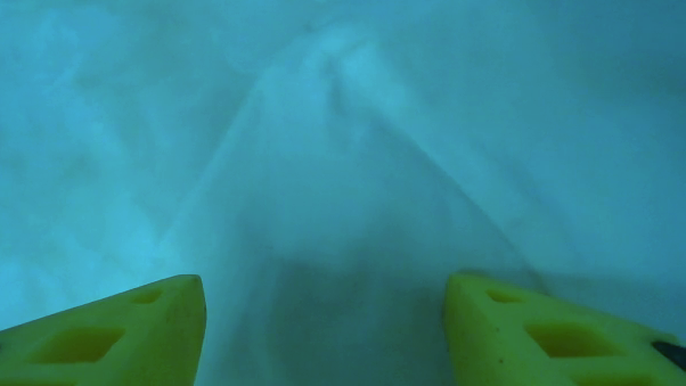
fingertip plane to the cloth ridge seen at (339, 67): 38 millimetres
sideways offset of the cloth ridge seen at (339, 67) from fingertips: Right by 4 millimetres
